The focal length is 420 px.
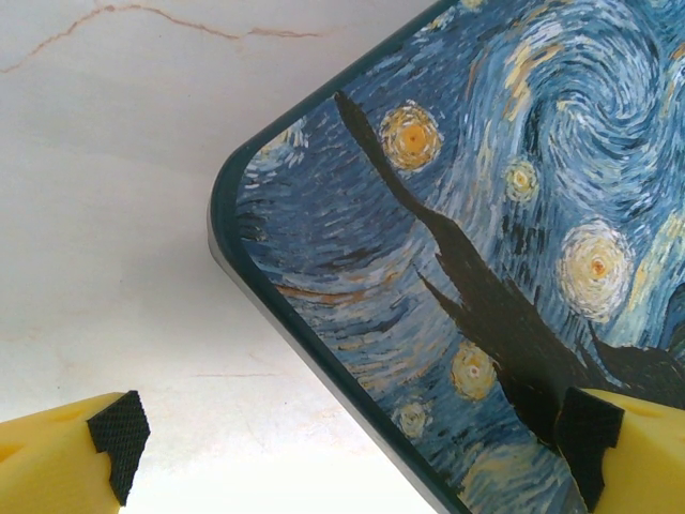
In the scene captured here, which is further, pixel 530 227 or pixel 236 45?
pixel 236 45

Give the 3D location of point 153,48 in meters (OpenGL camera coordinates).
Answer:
(-0.061, 0.066, -0.134)

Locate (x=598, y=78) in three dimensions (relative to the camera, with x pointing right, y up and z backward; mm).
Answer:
(71, 49, -115)

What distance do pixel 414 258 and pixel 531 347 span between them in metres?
0.038

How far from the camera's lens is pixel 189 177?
13.6 cm

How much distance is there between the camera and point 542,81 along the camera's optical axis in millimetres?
110

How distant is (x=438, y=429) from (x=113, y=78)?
0.451ft

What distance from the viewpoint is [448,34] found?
4.03 inches

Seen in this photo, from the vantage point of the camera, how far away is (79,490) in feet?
0.242

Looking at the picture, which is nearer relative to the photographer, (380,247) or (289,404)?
(380,247)

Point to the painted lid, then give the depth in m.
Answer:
(481, 214), 0.104 m

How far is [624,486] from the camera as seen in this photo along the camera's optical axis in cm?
7.4

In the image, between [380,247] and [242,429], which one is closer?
[380,247]

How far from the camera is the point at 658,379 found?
11.1 centimetres

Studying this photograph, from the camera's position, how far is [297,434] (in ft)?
0.477

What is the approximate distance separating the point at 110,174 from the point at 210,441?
9.0cm

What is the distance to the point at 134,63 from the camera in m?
0.132

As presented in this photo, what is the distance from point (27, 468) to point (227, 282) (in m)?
0.080
